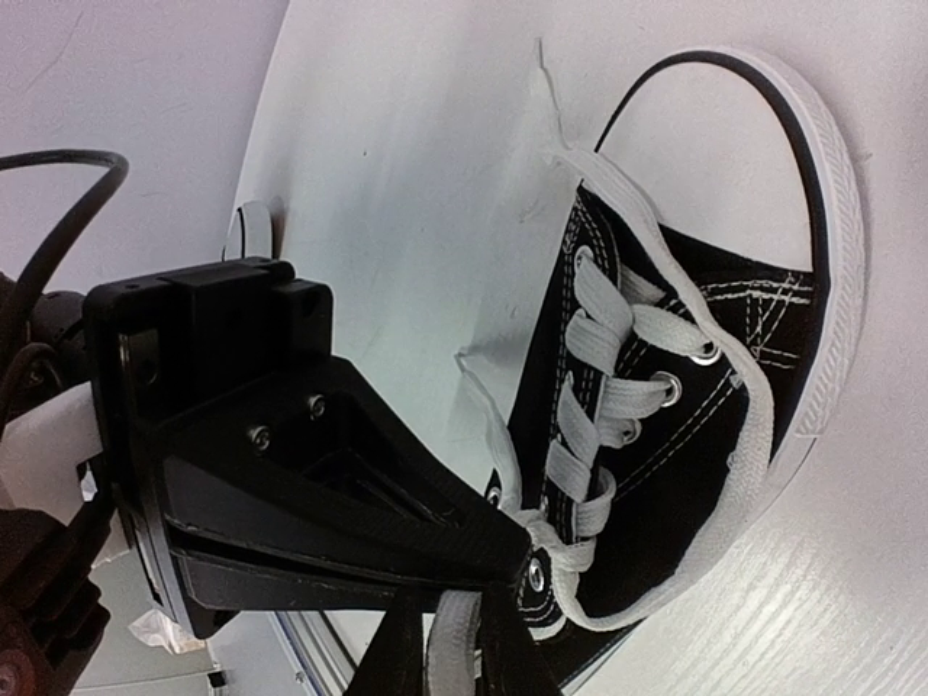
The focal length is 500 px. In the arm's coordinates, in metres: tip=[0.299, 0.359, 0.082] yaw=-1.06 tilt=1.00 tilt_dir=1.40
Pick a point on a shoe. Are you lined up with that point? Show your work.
Shoe: pixel (688, 363)
Going straight down, the gripper lands at: (614, 540)
Error right in the picture ≈ 0.025 m
Error up in the picture ≈ 0.048 m
Picture right, in the arm's axes = (cos(yaw), sin(yaw)) = (cos(-1.06), sin(-1.06)) = (0.489, -0.872)
Picture up, in the arm's axes = (-sin(yaw), cos(yaw)) = (0.872, 0.489)
Move = error right · picture right + error up · picture up = 0.025 · (0.489, -0.872) + 0.048 · (0.872, 0.489) = (0.054, 0.002) m
Target = tip + move = (0.299, 0.359) + (0.054, 0.002) = (0.353, 0.361) m
Length of the move = √(0.054² + 0.002²) = 0.054 m
Lined up (within 0.02 m)? 0.054 ≥ 0.02, so no
